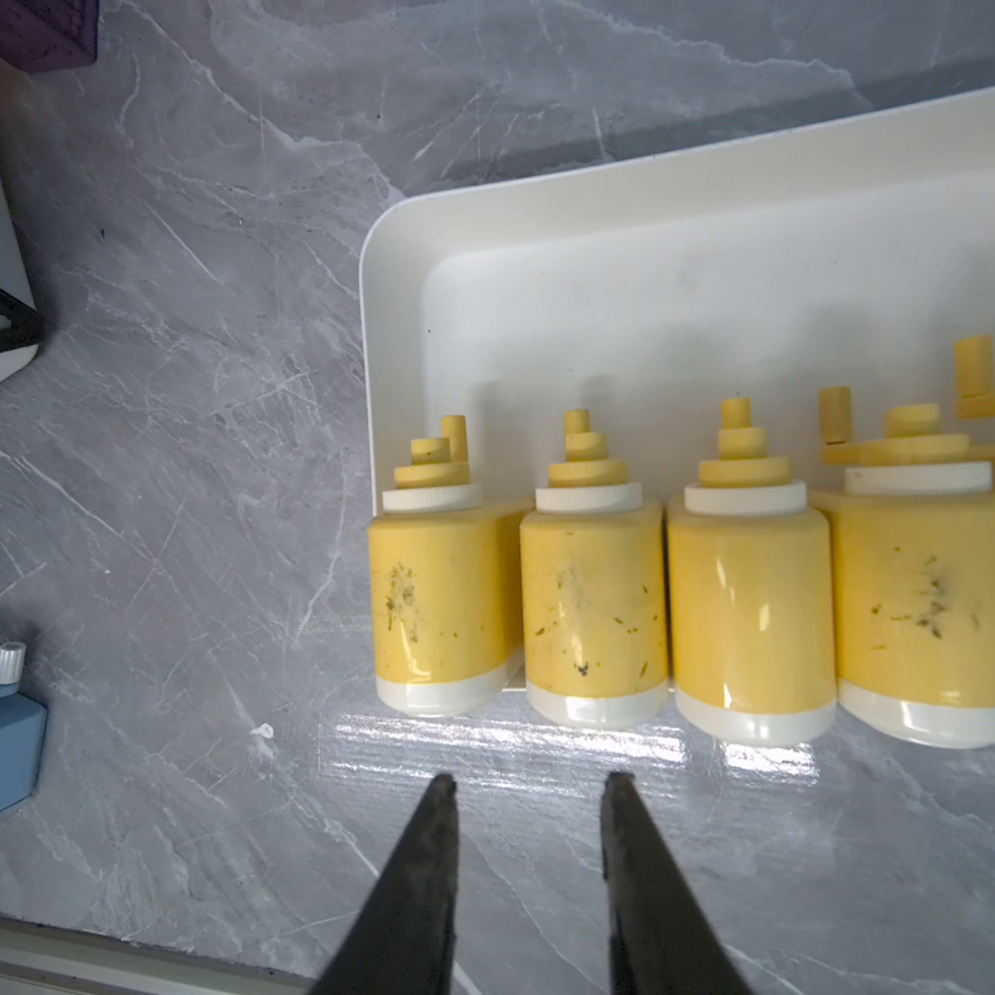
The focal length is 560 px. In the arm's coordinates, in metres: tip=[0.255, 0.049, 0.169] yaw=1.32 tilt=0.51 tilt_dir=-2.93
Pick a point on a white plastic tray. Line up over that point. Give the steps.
White plastic tray: at (783, 264)
Spot straight below the gripper: (593, 668)
Gap right in the image ≈ 0.066 m
Gap up in the image ≈ 0.135 m
Image right, in the arm's axes = (cos(yaw), sin(yaw)) = (cos(1.32), sin(1.32)) = (0.248, 0.969)
Image up, in the arm's axes = (-sin(yaw), cos(yaw)) = (-0.969, 0.248)
Move = gap right * image right + gap up * image up = 0.066 * (0.248, 0.969) + 0.135 * (-0.969, 0.248) = (-0.114, 0.097) m
Target = tip + move = (0.255, 0.049) + (-0.114, 0.097) = (0.141, 0.146) m
Distance to move = sqrt((-0.114)^2 + 0.097^2) = 0.150 m
Lined up before the move (within 0.02 m)? 0.150 >= 0.02, so no
